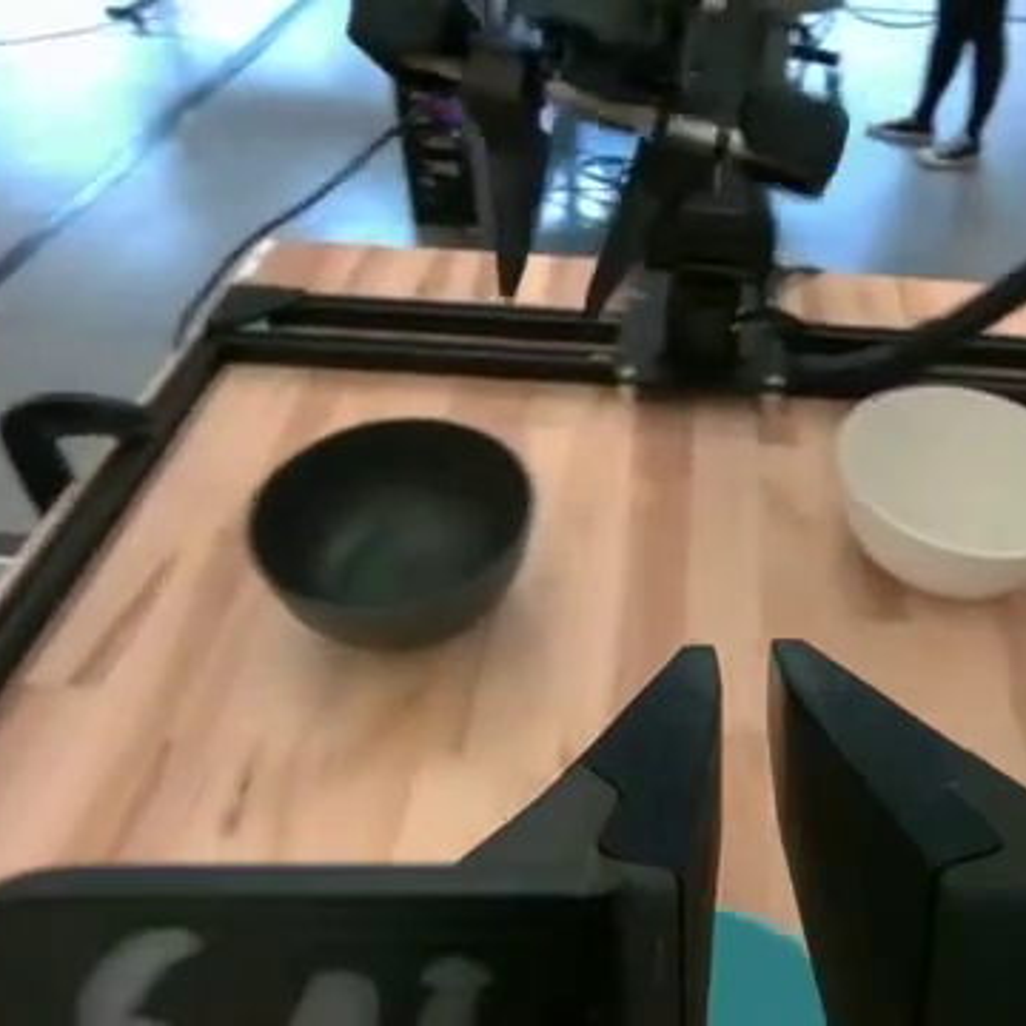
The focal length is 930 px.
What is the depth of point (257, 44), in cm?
383.5
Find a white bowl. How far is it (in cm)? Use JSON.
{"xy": [970, 483], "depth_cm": 59.0}
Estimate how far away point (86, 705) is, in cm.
48.0
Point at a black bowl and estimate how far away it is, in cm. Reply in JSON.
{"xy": [394, 508], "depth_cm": 54.6}
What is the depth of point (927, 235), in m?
2.795
